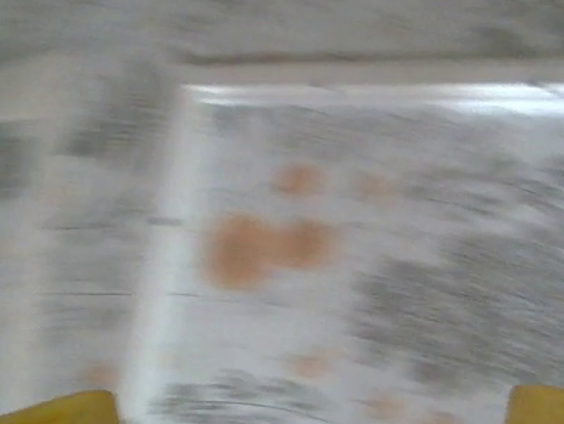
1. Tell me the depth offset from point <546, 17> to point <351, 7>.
1.8 inches
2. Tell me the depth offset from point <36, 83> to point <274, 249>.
-4.1 inches
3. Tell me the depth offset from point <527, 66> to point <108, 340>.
2.4 inches
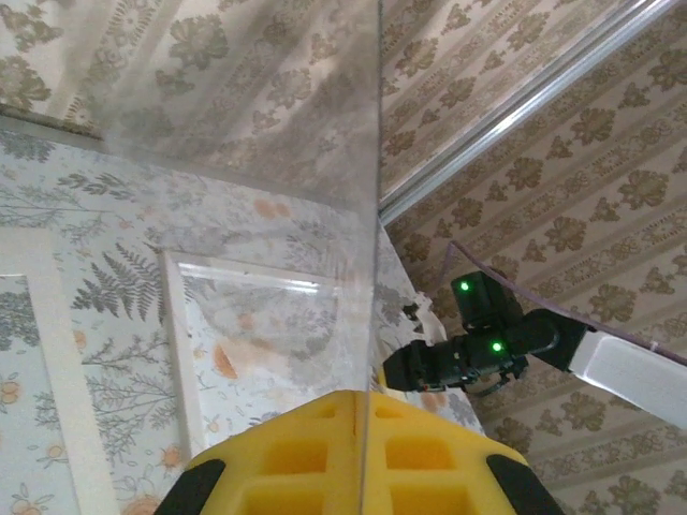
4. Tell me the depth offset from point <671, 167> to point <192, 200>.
-4.3 inches
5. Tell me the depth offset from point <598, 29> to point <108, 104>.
-9.0 inches
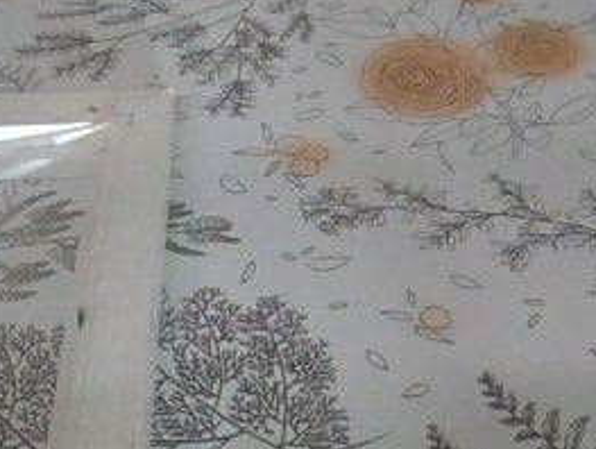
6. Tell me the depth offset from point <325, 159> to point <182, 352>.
-1.7 inches
